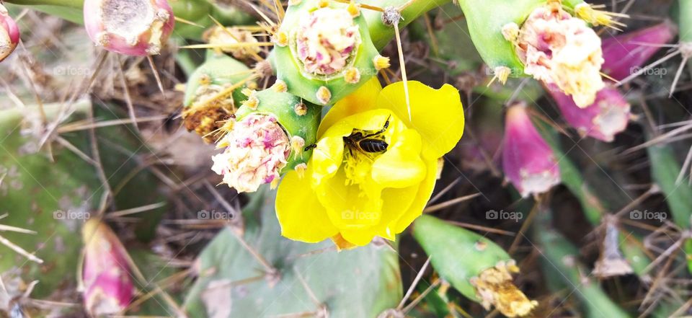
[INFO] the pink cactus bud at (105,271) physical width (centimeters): 1.8
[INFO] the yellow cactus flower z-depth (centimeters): 25.1
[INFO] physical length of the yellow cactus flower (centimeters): 6.1
